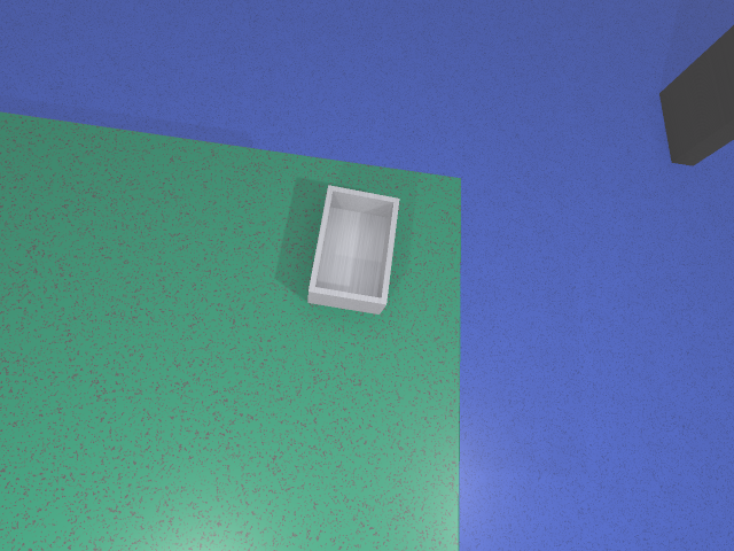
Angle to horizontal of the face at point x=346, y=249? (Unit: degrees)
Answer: 0
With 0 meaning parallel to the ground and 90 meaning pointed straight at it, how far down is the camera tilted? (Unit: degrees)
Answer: 70
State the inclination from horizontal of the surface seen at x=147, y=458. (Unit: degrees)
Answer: 0
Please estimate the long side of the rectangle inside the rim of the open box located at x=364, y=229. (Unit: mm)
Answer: 144
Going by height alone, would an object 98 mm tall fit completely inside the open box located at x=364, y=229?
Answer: No
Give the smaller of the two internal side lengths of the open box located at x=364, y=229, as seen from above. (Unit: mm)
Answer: 88
